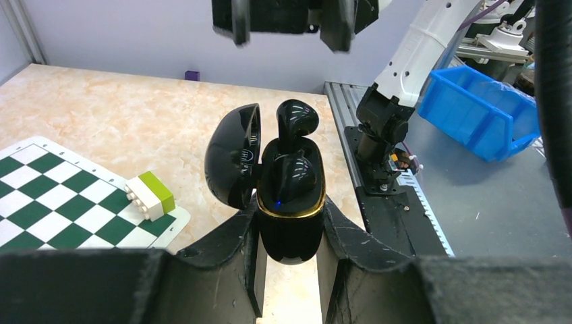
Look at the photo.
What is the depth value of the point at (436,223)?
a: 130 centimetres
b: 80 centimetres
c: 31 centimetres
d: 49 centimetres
d: 49 centimetres
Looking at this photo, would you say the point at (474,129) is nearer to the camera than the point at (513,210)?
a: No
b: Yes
a: No
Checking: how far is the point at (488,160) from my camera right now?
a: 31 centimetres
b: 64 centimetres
b: 64 centimetres
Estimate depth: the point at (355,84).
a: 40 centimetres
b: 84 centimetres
b: 84 centimetres
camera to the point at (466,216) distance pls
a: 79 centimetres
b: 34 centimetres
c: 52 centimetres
c: 52 centimetres
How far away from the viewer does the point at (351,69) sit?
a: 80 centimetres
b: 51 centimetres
a: 80 centimetres
